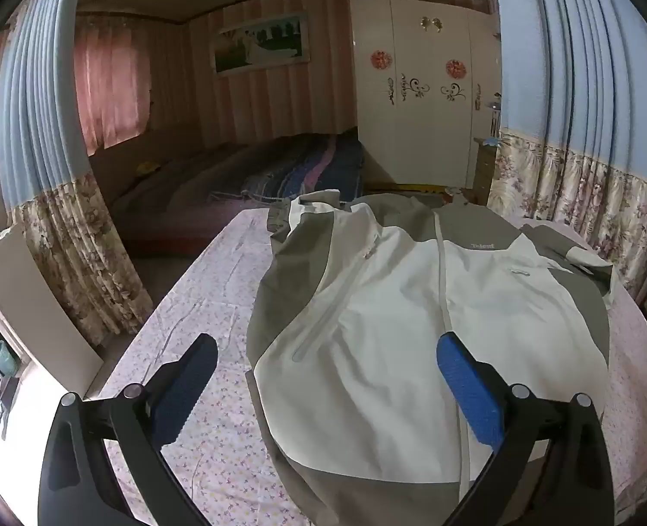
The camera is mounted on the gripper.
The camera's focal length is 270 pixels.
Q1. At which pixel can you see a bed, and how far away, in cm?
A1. 238,175, 171 cm

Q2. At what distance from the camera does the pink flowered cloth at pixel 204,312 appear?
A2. Estimated at 39 cm.

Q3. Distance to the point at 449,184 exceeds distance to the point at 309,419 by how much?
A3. 232 cm farther.

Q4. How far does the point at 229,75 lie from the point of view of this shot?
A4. About 260 cm.

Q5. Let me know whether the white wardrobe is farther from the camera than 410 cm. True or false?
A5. false

